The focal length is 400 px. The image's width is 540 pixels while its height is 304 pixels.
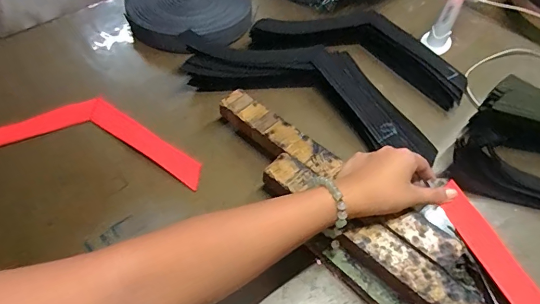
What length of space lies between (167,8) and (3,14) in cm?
168.9

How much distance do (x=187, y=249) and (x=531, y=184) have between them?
428mm

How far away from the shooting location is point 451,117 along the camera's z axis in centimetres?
57.7

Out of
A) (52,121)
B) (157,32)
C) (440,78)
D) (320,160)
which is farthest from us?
(157,32)

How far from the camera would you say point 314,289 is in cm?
41.2

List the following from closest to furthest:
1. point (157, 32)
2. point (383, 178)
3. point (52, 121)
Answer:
point (383, 178), point (52, 121), point (157, 32)

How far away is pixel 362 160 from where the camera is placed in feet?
1.42

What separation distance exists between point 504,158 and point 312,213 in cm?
29.5

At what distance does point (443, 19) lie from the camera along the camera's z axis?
65.1 centimetres

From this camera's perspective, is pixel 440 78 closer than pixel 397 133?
No

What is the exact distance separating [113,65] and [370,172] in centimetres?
48.4

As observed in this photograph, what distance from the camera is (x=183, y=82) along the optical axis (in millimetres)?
590

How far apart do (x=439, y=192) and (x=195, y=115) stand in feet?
1.06

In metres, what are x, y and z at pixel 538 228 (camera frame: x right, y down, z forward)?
(0.316, 0.090, 0.476)

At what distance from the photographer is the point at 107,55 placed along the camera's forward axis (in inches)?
26.75

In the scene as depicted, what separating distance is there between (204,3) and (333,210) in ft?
1.47

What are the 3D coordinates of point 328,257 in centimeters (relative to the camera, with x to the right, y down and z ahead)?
(6.1, 11.0, 42.2)

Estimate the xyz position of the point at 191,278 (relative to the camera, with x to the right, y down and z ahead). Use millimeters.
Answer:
(-57, 92, 295)

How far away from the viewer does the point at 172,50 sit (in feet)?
2.14

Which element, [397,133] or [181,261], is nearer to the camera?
[181,261]

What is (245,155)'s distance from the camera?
51.6cm

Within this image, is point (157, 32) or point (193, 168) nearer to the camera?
point (193, 168)

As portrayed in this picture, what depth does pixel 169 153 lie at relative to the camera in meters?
0.51
